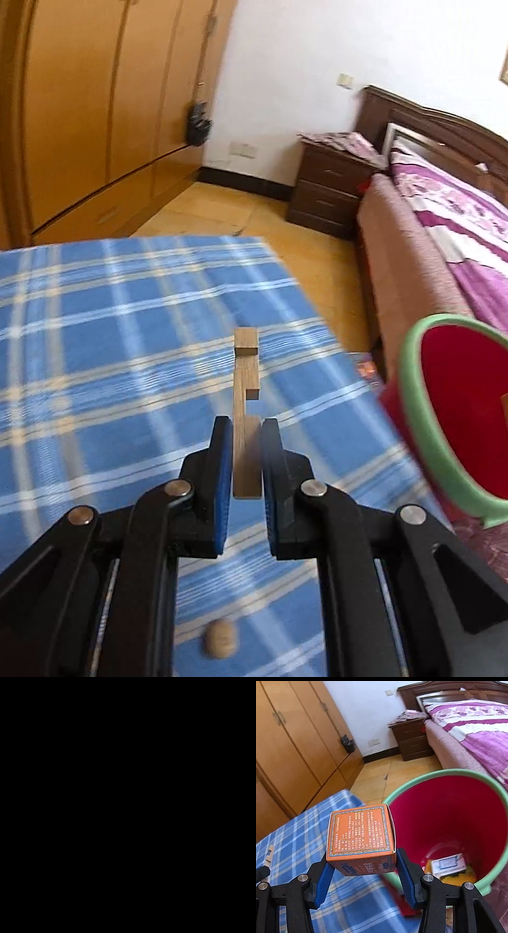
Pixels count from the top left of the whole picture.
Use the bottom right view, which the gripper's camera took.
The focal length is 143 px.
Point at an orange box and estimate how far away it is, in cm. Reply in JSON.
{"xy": [361, 838], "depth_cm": 9.7}
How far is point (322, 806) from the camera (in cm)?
45.5
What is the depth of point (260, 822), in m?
0.765
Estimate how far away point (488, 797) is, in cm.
18.7
